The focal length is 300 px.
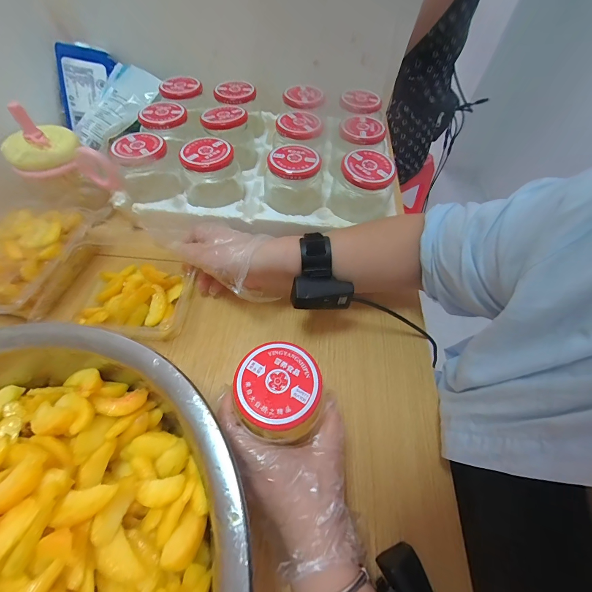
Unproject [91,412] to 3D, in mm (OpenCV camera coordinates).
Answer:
(-171, 98, 252)

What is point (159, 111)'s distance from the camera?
0.464 meters

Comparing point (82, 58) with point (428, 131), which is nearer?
point (82, 58)

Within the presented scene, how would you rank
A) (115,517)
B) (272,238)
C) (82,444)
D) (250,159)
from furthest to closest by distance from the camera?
1. (250,159)
2. (272,238)
3. (82,444)
4. (115,517)

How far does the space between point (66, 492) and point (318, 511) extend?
184mm

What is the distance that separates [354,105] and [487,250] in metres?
0.367

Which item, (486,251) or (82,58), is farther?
(82,58)

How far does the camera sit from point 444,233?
30.7 centimetres

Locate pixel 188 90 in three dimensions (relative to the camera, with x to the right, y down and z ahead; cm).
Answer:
(-18.2, -34.8, 50.8)

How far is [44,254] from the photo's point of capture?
37.9 cm

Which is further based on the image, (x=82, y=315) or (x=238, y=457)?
(x=82, y=315)

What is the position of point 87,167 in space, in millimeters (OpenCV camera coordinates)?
(-298, -184, 430)

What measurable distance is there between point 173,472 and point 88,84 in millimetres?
730

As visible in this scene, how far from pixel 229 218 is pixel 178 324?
161 millimetres

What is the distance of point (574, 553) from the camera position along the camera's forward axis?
0.962 feet

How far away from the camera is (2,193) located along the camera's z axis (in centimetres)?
47.2

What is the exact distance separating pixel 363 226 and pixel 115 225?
1.299ft

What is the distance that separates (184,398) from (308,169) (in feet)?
0.994

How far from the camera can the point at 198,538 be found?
21.5cm

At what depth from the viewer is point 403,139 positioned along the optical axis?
2.965ft

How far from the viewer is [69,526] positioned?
0.199 metres

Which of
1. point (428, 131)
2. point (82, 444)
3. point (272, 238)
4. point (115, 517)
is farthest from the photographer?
point (428, 131)

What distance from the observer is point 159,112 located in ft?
1.517
